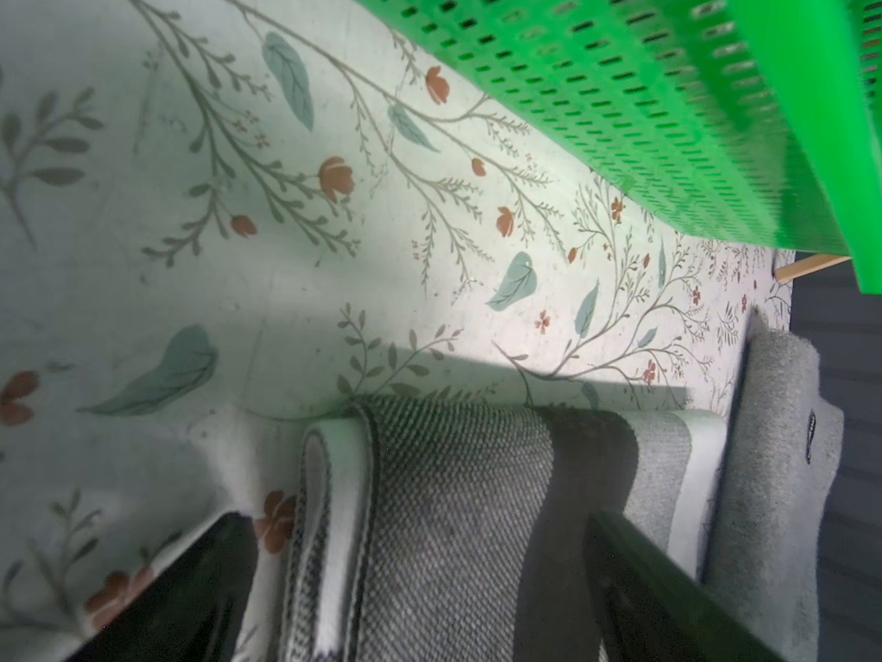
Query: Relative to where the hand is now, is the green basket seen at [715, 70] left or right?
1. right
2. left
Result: 1
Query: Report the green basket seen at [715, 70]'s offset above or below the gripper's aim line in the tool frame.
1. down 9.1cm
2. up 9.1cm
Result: 2
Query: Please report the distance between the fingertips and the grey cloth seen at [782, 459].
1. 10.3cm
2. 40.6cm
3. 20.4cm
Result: 2
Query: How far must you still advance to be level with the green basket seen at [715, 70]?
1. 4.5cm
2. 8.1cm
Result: 1
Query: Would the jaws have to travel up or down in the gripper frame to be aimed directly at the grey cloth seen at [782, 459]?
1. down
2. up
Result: 1
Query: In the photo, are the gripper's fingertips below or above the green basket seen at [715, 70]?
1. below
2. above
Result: 1
